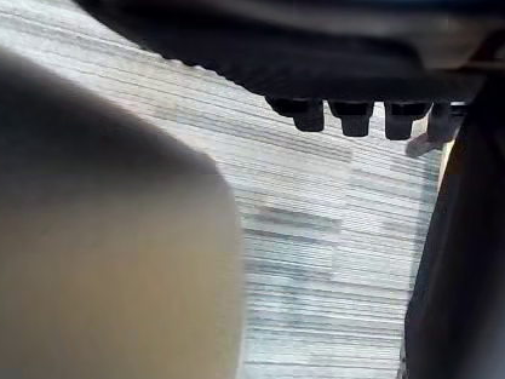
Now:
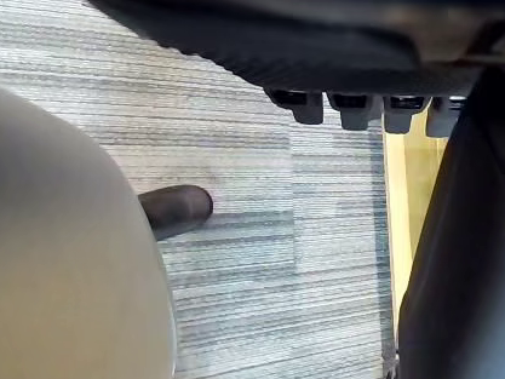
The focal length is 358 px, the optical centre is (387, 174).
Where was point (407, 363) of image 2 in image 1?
on the gripper
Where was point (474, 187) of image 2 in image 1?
on the gripper
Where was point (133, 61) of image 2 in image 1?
hidden
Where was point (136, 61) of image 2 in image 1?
hidden
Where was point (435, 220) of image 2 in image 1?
on the gripper
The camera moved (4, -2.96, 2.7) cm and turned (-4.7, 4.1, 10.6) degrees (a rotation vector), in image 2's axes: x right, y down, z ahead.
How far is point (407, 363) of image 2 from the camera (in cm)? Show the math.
Match in image 1: it moves with the camera, so can't triangulate
Estimated depth ≈ 6.2 cm
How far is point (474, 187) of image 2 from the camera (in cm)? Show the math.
Match in image 1: it moves with the camera, so can't triangulate
Estimated depth ≈ 4.7 cm
